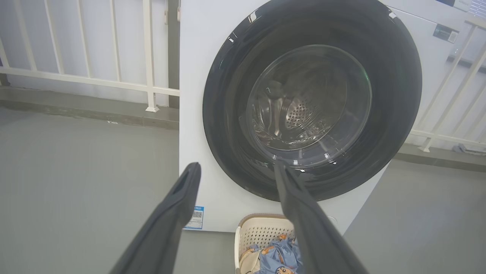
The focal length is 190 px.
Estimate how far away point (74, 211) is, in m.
0.610
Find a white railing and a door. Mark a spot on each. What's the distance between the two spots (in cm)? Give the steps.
White railing: pixel (117, 83), depth ≈ 108.1 cm
Door: pixel (395, 95), depth ≈ 39.2 cm
Difference across the image ≈ 107.0 cm
Depth difference = 108.1 − 39.2 = 68.9 cm
Distance = √(difference across the image² + depth difference²) = √(107.0² + 68.9²) = 127.3 cm
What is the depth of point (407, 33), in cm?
33.4
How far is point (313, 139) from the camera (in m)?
0.517
